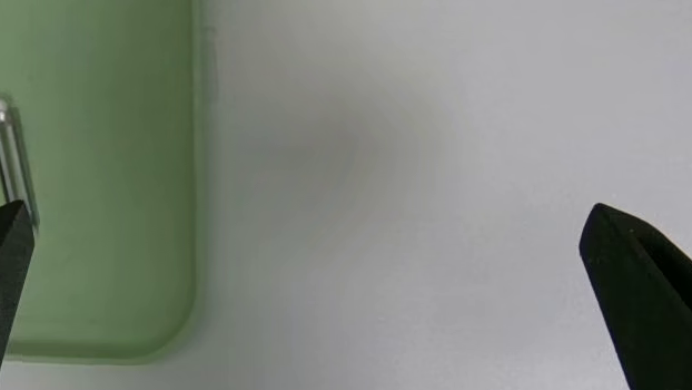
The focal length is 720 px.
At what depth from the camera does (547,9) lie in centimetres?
29.6

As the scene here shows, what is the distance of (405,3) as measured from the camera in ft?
0.986

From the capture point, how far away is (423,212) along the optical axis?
0.970ft

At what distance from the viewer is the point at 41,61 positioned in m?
0.310

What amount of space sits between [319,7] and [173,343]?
153 mm

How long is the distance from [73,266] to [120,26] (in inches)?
4.19

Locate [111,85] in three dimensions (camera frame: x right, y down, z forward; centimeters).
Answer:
(-10.1, -4.8, 30.7)

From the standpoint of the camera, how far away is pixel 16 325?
0.999 ft

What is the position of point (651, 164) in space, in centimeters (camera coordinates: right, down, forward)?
(11.3, -1.1, 29.0)

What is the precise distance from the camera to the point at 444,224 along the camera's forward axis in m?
0.295

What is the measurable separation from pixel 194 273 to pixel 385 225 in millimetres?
82

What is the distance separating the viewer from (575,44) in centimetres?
29.5

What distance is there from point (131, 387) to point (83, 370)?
23 mm

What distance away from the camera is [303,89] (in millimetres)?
302

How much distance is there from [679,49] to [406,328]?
145mm

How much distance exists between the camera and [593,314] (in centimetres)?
28.9

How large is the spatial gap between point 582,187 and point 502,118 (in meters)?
0.040

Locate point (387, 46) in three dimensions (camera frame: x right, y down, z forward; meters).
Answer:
(0.015, -0.059, 0.300)
